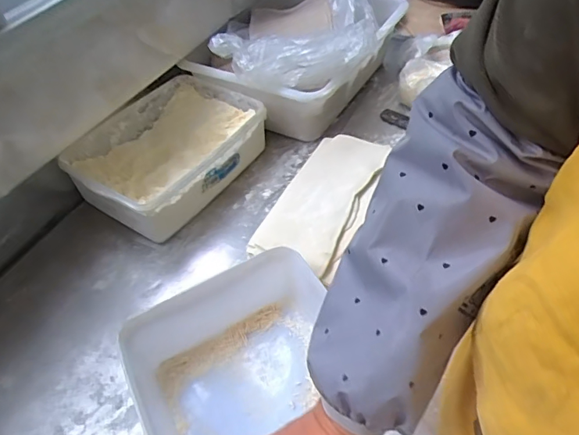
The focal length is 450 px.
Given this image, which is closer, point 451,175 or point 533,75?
point 533,75

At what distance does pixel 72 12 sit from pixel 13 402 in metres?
0.474

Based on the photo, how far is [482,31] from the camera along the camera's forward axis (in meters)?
0.270

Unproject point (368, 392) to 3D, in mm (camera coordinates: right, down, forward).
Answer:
(49, 107, 277)

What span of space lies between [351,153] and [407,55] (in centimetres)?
32.0

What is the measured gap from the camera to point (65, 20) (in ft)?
1.860

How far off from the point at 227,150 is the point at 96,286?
26.3cm

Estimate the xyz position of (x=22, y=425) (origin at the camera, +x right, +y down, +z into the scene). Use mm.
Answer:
(-291, 228, 494)

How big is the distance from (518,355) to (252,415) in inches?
13.16

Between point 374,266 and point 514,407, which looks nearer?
point 514,407

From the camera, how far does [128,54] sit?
0.659m

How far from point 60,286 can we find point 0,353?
10.6cm

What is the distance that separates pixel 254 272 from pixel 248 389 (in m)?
0.130

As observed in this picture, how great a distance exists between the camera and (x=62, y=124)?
646 mm

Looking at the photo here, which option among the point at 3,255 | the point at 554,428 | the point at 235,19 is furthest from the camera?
the point at 235,19

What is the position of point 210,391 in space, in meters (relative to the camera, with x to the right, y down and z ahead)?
(-0.088, 0.194, 0.505)

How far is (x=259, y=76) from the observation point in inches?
26.30

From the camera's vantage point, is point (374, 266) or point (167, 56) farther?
point (167, 56)

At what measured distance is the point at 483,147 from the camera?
28.0 cm

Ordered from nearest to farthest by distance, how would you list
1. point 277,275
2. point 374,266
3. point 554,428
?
point 554,428, point 374,266, point 277,275

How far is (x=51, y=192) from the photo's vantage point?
0.642 m

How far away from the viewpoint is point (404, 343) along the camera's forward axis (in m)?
0.274

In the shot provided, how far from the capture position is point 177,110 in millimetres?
790
